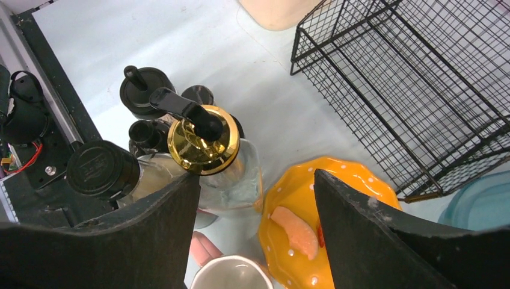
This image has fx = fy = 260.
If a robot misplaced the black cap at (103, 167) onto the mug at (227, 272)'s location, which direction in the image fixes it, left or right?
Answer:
left
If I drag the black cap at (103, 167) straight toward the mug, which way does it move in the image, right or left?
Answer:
right
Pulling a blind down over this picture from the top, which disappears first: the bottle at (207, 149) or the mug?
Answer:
the bottle
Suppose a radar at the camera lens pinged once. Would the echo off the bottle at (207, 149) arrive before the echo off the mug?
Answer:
yes
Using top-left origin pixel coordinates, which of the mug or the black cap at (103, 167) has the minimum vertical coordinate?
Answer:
the black cap
